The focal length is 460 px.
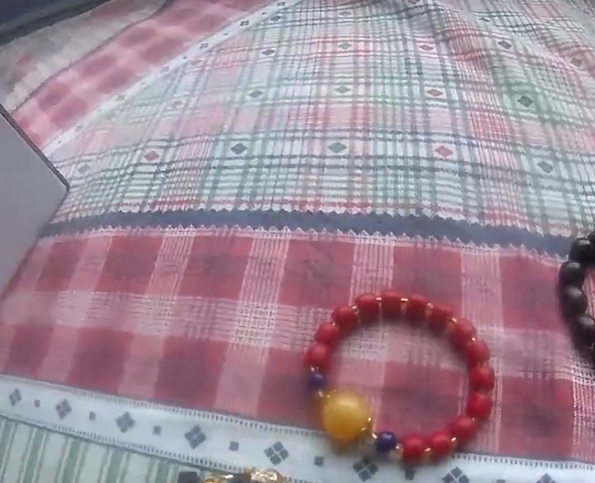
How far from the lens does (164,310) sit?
193 millimetres

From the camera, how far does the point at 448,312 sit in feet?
0.54

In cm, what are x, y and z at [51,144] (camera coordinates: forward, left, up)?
(30.0, 17.6, 8.2)

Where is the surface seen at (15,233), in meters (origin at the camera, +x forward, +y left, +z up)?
(0.227, 0.160, 0.013)

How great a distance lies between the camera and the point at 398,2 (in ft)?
1.00

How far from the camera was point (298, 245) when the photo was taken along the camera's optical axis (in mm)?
201

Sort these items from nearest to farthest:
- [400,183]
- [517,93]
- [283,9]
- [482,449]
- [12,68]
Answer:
1. [482,449]
2. [400,183]
3. [517,93]
4. [283,9]
5. [12,68]

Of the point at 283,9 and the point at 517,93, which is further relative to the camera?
the point at 283,9

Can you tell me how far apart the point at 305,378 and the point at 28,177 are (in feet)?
0.64

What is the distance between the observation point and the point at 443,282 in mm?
178

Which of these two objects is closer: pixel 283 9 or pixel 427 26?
pixel 427 26

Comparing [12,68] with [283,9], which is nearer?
[283,9]

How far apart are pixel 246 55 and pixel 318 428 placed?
25.5cm

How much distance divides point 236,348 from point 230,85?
184 mm

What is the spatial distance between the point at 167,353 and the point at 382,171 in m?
0.13

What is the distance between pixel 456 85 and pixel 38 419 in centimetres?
28.7

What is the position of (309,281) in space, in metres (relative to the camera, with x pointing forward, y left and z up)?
(0.189, -0.005, -0.016)

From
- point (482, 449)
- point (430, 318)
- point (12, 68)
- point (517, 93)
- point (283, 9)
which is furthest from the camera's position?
point (12, 68)

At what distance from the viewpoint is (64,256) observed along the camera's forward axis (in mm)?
225

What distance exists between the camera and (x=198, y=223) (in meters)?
0.22

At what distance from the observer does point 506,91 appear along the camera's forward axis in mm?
241

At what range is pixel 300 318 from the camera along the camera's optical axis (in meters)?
0.18

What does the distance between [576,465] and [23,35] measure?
0.65 m
